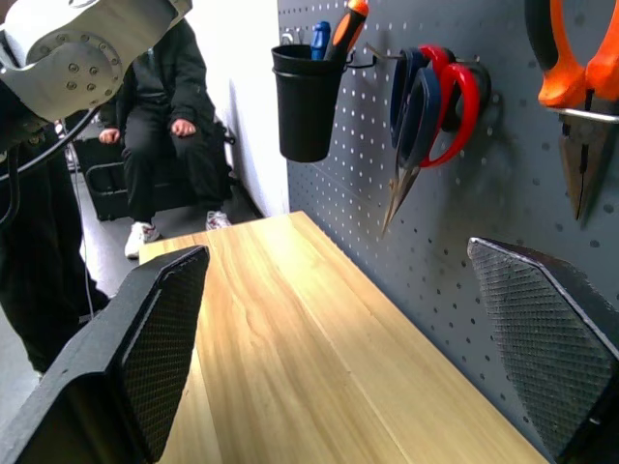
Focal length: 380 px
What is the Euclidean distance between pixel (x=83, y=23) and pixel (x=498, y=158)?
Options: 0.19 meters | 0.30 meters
0.30 meters
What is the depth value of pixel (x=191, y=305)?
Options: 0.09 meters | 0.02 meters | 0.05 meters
0.09 meters
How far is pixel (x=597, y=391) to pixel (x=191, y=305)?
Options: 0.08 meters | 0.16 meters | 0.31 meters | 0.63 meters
0.08 meters
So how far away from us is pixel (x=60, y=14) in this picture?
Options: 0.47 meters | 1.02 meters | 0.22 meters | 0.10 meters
0.22 meters
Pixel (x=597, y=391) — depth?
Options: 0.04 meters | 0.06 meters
0.06 meters
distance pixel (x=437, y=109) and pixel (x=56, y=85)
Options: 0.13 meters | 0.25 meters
0.25 meters
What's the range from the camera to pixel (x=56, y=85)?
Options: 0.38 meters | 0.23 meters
0.23 meters
